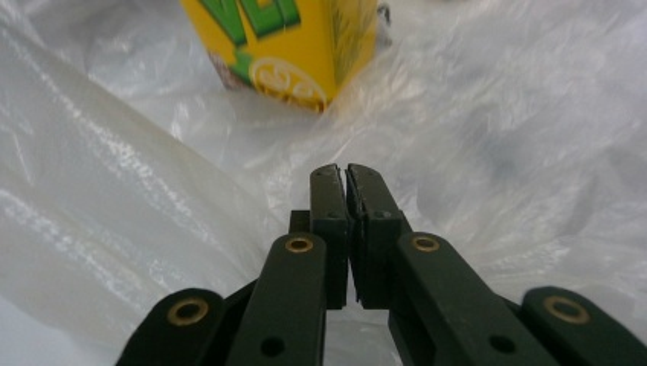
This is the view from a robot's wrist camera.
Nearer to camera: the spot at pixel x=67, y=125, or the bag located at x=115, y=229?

bag located at x=115, y=229

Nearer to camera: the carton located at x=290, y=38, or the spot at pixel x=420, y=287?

spot at pixel x=420, y=287

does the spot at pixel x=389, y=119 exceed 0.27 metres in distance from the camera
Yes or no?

No.

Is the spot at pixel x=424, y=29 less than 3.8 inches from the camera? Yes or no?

No.

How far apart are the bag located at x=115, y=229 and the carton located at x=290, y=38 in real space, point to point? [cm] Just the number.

9.4

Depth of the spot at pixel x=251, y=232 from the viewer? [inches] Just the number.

4.5

